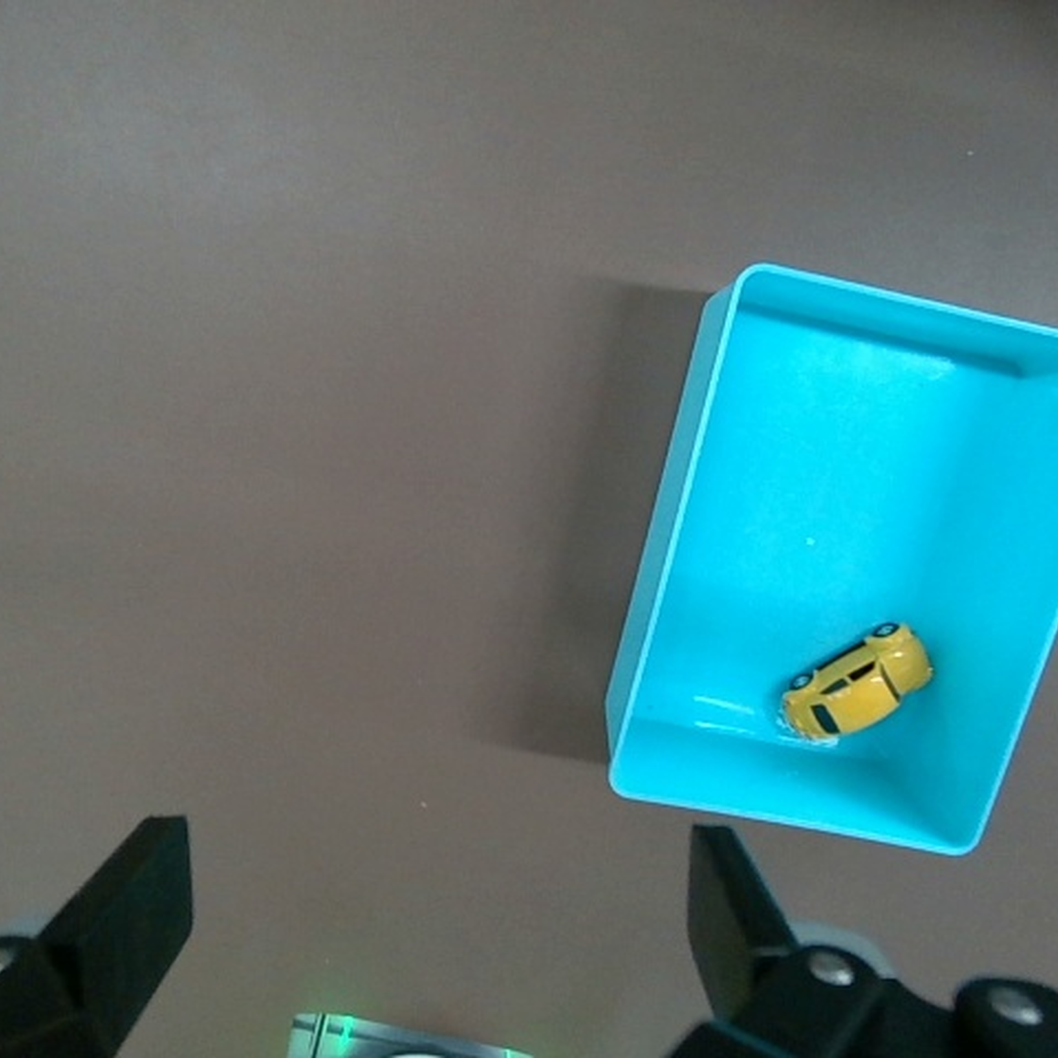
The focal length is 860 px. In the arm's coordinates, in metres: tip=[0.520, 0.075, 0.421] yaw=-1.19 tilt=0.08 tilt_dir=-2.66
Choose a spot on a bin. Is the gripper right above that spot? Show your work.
Bin: pixel (664, 571)
Spot straight below the gripper: (476, 499)
Error right in the picture ≈ 0.105 m
Error up in the picture ≈ -0.023 m
Picture right, in the arm's axes = (cos(yaw), sin(yaw)) = (cos(-1.19), sin(-1.19)) = (0.372, -0.928)
Picture up, in the arm's axes = (-sin(yaw), cos(yaw)) = (0.928, 0.372)
Move = error right * picture right + error up * picture up = 0.105 * (0.372, -0.928) + (-0.023) * (0.928, 0.372) = (0.018, -0.106) m
Goal = tip + move = (0.520, 0.075) + (0.018, -0.106) = (0.538, -0.031) m
Distance to move = sqrt(0.018^2 + (-0.106)^2) = 0.108 m
Lined up (within 0.02 m)? 0.108 >= 0.02, so no
